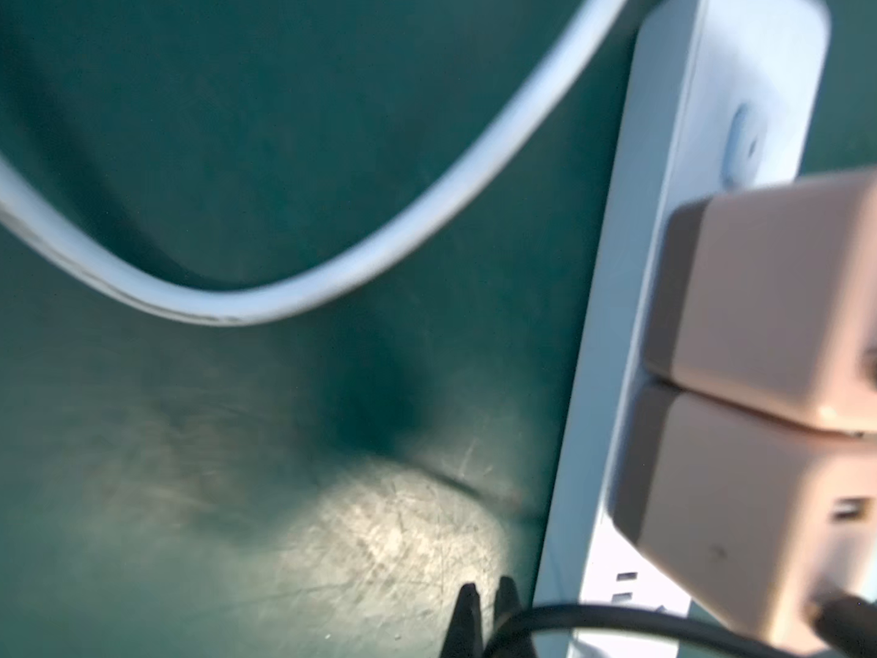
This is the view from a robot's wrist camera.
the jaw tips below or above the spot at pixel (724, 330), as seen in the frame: below
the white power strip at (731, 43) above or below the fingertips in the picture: above
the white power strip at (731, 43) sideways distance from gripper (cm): 6 to the right
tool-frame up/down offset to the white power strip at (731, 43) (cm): 11 up
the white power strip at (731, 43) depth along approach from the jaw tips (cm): 6
